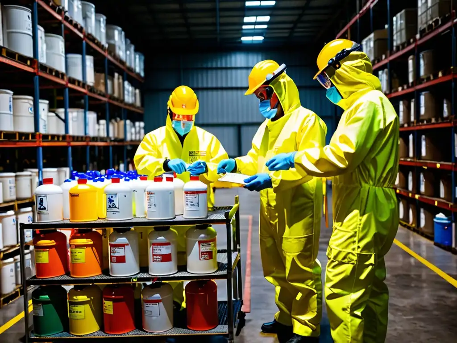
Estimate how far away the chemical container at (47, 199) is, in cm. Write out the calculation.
Edges: (48, 177), (49, 222)
True size: about 36.9 cm
Apparent size = sqrt((49 - 48)^2 + (222 - 177)^2) = 45 px
Focal length: about 420 px
Distance from the camera = focal length * true size / apparent size = 420 * 36.9 / 45 = 344.4 cm
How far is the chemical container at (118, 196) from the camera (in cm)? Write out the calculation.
Edges: (117, 177), (118, 220)
True size: about 35.1 cm
Apparent size = sqrt((118 - 117)^2 + (220 - 177)^2) = 43 px
Distance from the camera = focal length * true size / apparent size = 420 * 35.1 / 43 = 342.8 cm
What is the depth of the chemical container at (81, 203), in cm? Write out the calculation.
Edges: (83, 178), (84, 221)
True size: about 35.3 cm
Apparent size = sqrt((84 - 83)^2 + (221 - 178)^2) = 43 px
Distance from the camera = focal length * true size / apparent size = 420 * 35.3 / 43 = 344.8 cm
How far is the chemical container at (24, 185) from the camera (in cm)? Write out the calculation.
Edges: (23, 171), (23, 199)
True size: about 38.3 cm
Apparent size = 199 - 171 = 28 px
Distance from the camera = focal length * true size / apparent size = 420 * 38.3 / 28 = 574.5 cm
